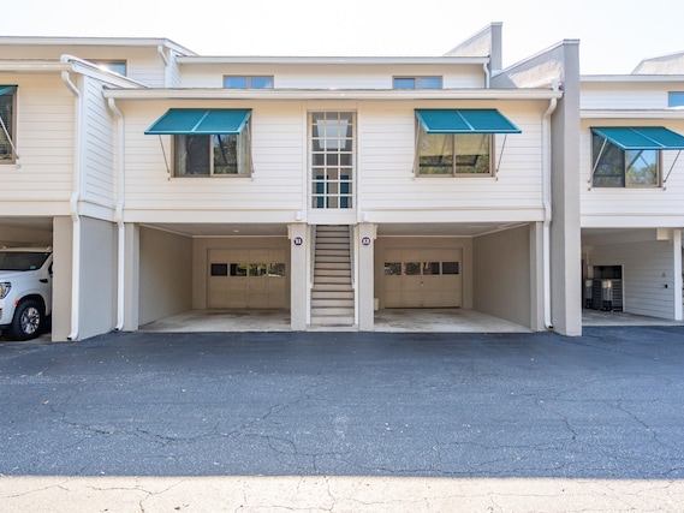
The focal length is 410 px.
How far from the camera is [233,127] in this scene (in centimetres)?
873

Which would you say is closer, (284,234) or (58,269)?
(58,269)

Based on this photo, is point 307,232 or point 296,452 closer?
point 296,452

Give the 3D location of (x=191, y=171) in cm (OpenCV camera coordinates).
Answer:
(-362, -205, 972)

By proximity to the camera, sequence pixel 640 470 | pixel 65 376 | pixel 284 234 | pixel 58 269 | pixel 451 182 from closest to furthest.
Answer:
pixel 640 470 < pixel 65 376 < pixel 58 269 < pixel 451 182 < pixel 284 234

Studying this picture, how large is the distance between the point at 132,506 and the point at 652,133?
40.8ft

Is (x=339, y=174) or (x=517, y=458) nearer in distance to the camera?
(x=517, y=458)

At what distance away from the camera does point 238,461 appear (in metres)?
3.41

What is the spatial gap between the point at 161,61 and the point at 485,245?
1182 cm

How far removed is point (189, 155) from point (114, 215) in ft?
7.36

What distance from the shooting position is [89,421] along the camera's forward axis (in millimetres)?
4253

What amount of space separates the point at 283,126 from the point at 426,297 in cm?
844

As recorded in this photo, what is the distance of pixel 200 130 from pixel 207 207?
6.02 ft

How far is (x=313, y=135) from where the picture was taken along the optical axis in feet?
33.5

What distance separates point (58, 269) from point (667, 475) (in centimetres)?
980

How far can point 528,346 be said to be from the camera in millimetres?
8170

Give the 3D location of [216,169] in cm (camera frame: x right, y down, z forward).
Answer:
(-302, -209, 973)

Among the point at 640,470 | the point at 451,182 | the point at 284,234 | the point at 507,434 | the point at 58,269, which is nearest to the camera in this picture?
the point at 640,470

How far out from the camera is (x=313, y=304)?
10631 mm

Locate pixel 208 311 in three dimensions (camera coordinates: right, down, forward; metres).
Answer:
(-4.59, 1.90, 13.88)

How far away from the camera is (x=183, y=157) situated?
972 cm

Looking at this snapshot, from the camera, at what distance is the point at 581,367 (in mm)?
6581

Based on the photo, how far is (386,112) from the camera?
32.1ft
